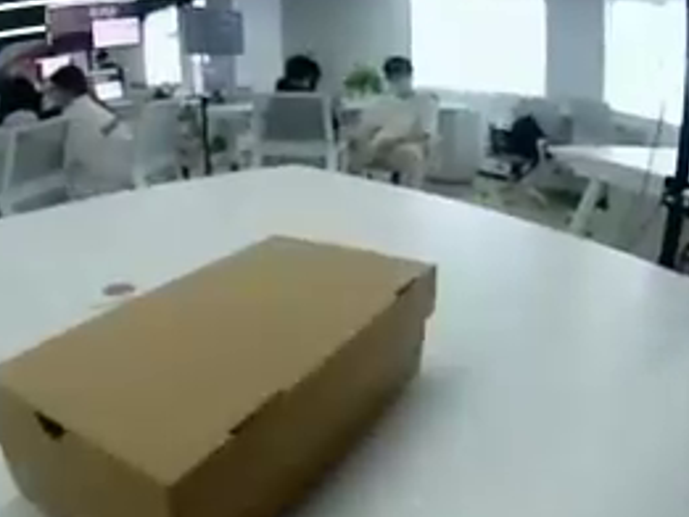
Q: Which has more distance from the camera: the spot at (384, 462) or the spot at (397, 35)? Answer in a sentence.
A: It's the spot at (397, 35).
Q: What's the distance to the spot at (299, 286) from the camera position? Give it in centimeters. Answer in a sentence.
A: That's 38.5cm.
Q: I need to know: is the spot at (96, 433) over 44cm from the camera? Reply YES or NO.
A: NO
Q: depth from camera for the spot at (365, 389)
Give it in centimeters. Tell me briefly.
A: 35.2cm, roughly.
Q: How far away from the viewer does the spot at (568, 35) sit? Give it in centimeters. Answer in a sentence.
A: The spot at (568, 35) sits about 463.3cm away.
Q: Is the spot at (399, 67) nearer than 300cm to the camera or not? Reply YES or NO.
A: NO
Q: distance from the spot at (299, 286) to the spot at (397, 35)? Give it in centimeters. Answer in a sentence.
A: The distance is about 610.3cm.
